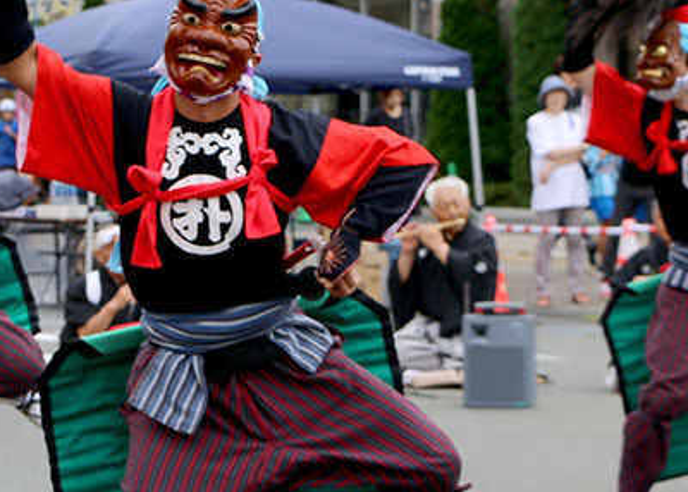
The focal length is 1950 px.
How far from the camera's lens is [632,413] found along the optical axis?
713 centimetres

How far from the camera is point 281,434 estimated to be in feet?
14.7

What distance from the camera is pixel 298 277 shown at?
15.0 feet

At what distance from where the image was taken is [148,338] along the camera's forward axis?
456 centimetres

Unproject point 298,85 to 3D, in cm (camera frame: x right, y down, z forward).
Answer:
(-35, -124, 1518)

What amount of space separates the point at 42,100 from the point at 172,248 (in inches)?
17.9

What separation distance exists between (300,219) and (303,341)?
1767 cm

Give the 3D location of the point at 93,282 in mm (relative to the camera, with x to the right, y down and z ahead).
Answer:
(-1315, 194, 10230)

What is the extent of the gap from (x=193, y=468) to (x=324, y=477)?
1.08ft

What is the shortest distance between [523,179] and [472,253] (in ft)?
49.2

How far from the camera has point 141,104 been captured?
455 cm

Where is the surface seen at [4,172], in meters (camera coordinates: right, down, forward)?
(-3.04, -0.66, 17.38)

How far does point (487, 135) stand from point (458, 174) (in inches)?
30.8

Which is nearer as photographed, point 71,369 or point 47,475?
point 71,369

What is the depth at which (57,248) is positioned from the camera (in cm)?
1608

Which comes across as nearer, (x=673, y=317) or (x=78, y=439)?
(x=78, y=439)

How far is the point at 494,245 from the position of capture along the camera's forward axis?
11.7 metres

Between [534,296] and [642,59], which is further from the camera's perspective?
[534,296]

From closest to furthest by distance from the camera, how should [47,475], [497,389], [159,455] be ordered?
[159,455] → [47,475] → [497,389]

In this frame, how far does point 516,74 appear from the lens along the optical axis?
88.5ft

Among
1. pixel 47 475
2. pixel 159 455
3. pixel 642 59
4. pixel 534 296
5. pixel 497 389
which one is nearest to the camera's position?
pixel 159 455

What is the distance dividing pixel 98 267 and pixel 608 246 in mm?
6579

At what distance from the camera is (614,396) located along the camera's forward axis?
11037 millimetres
